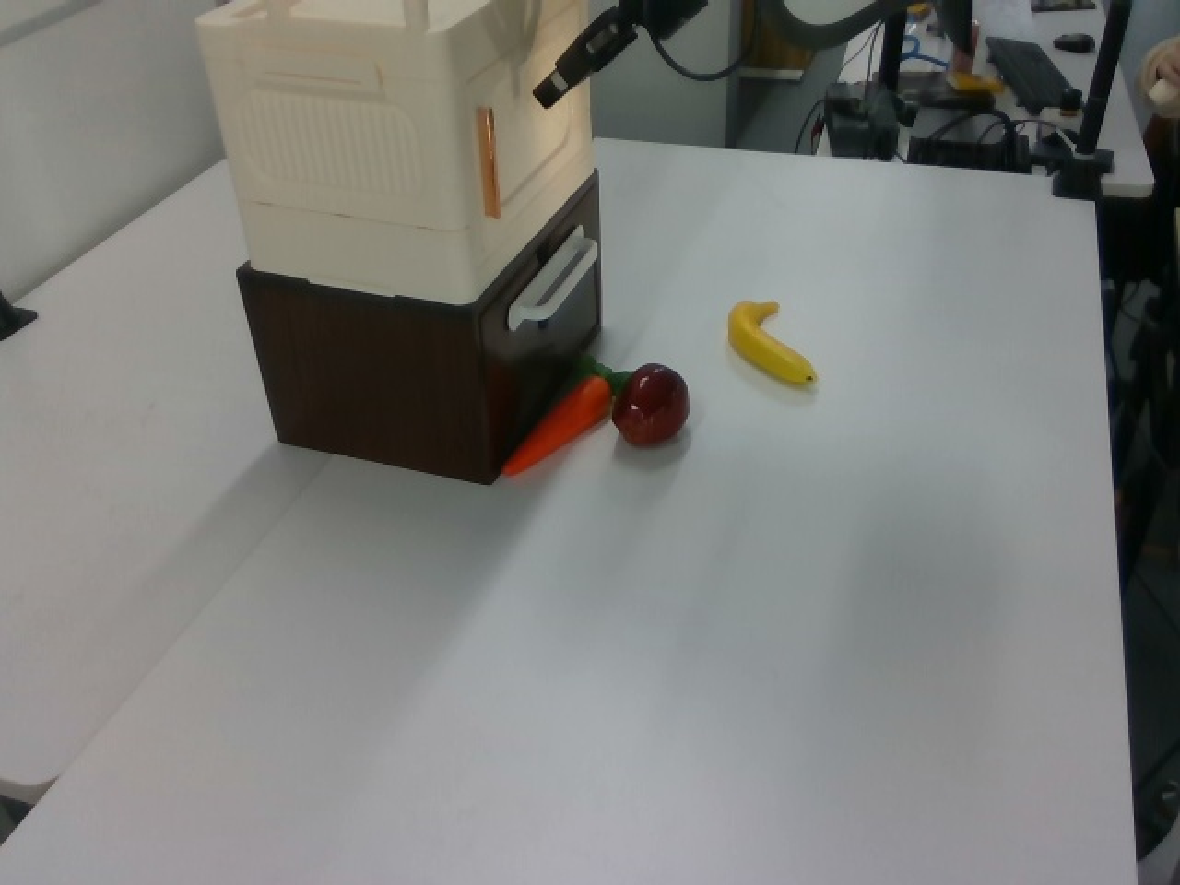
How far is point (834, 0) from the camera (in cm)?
82.4
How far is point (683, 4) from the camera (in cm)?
96.0
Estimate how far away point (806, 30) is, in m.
0.846
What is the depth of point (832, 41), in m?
0.853
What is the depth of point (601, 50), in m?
0.997
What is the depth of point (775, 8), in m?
0.848
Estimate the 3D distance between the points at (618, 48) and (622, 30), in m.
0.029
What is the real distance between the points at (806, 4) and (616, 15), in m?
0.202
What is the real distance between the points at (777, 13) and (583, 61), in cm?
19.8
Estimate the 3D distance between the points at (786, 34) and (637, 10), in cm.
16.0
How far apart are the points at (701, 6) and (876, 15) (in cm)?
19.8
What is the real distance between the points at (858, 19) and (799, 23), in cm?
4.3
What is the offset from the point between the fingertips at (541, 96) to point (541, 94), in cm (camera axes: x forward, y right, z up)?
-1.5, 0.1, -0.3
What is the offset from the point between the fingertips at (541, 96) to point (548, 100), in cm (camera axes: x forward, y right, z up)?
-1.5, 0.8, -0.8
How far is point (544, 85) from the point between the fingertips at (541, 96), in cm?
2.2
